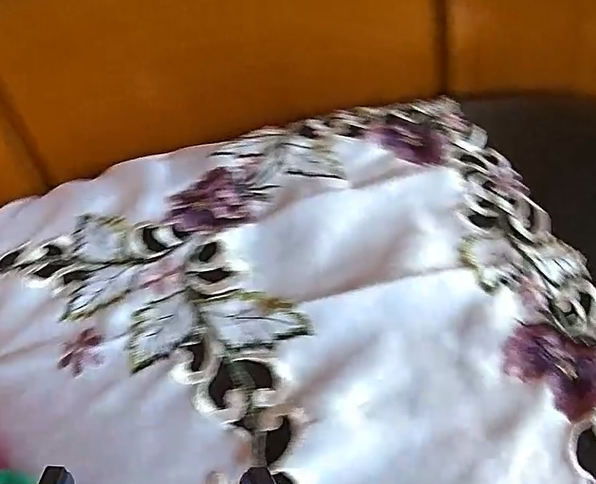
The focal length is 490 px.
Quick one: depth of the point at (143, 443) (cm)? 19.5 cm
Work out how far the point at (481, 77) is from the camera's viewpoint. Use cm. 44.3 cm
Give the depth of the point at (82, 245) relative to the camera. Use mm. 291 mm
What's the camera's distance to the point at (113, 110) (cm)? 37.6 cm
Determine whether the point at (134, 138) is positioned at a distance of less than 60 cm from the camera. yep
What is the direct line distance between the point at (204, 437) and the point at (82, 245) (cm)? 16.0 cm
